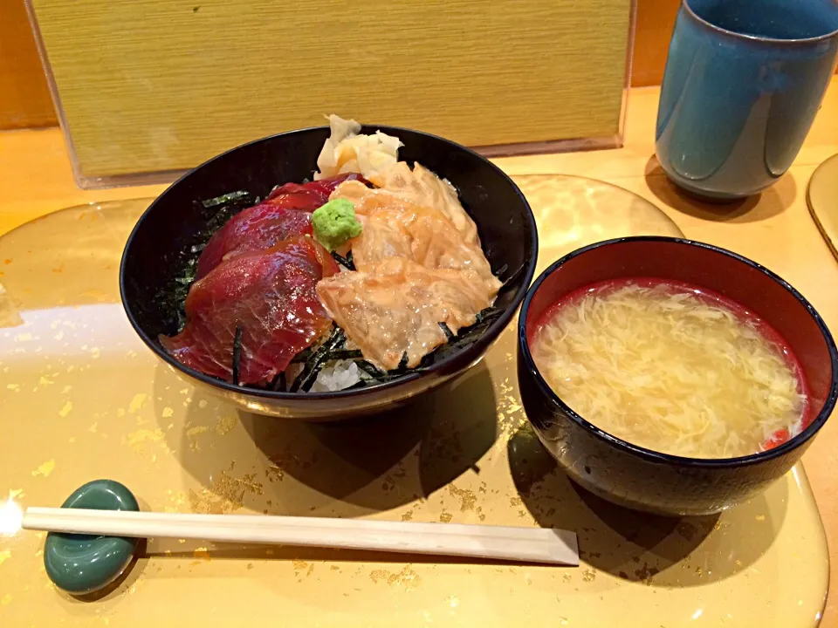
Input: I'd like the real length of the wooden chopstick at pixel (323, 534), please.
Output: I'd put the wooden chopstick at pixel (323, 534) at 19.9 centimetres.
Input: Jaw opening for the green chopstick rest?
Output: Somewhere near 3.0 centimetres.
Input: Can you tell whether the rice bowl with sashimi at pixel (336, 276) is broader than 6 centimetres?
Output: Yes
